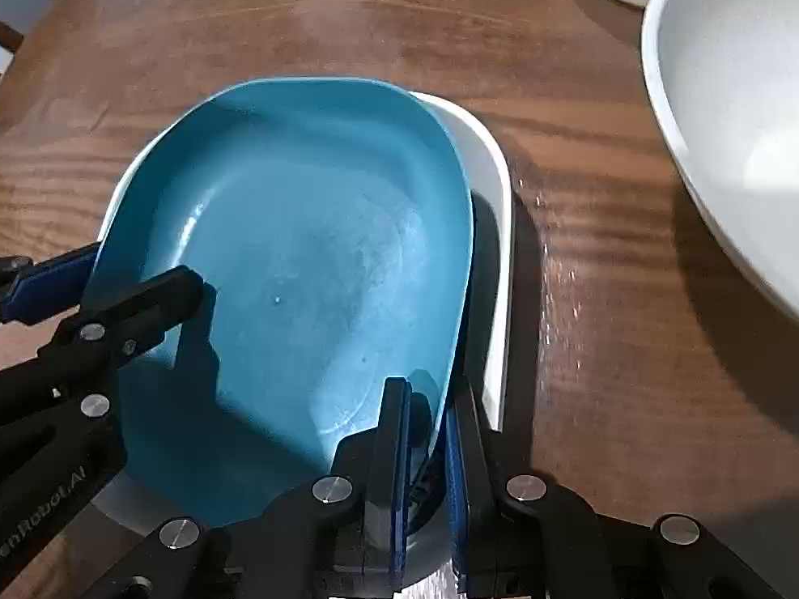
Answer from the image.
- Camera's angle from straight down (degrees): 23
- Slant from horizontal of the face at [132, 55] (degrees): 0
